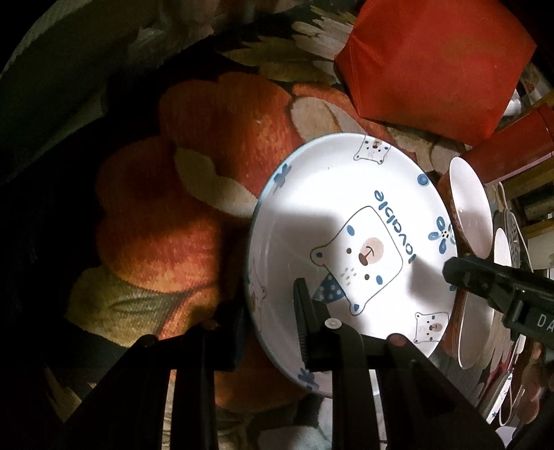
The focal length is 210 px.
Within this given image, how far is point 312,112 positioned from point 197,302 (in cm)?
19.0

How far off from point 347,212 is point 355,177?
3.0 centimetres

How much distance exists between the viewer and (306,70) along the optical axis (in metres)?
0.196

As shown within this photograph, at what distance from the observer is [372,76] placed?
14.7 cm

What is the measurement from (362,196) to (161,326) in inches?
6.89

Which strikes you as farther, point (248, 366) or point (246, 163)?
point (246, 163)

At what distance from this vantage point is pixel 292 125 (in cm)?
17.1

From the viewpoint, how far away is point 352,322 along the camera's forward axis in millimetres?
137

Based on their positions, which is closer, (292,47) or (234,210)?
(234,210)

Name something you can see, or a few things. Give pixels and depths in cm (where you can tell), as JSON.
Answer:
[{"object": "red bag", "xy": [433, 62]}, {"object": "floral cloth", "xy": [194, 173], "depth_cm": 14.2}]

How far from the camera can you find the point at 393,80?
0.137 m

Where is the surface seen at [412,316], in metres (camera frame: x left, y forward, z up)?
(-0.117, 0.145, -0.073)

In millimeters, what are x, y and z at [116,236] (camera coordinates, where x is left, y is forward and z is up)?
(111, 118, -4)

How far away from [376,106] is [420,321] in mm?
212

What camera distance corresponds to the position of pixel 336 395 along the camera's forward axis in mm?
49

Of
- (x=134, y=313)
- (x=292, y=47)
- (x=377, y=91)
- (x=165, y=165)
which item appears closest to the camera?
(x=134, y=313)

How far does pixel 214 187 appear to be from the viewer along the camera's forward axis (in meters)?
0.143

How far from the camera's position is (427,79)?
11.8 cm
